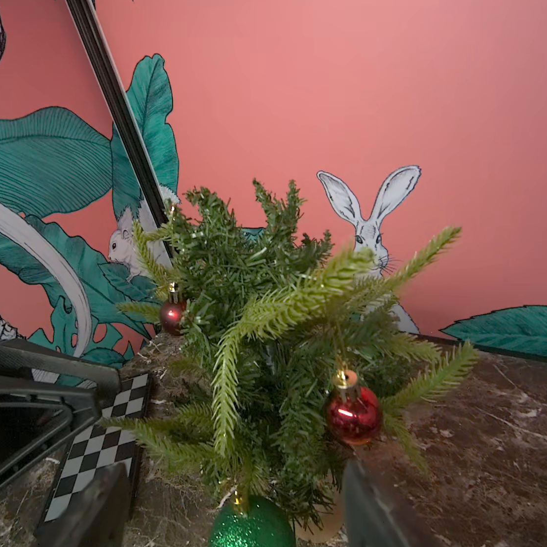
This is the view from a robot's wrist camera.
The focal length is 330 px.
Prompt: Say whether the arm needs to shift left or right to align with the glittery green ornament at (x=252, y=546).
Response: Right

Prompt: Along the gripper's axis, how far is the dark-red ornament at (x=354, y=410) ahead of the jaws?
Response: 0.055 metres

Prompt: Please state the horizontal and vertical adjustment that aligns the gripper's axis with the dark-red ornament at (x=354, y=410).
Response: 0.058 metres right; 0.027 metres down

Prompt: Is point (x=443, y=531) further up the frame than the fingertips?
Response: No

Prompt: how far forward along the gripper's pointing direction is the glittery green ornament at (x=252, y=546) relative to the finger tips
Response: 0.051 metres

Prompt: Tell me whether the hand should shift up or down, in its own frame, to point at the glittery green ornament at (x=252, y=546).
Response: Down

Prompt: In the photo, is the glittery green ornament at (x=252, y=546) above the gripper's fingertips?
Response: No

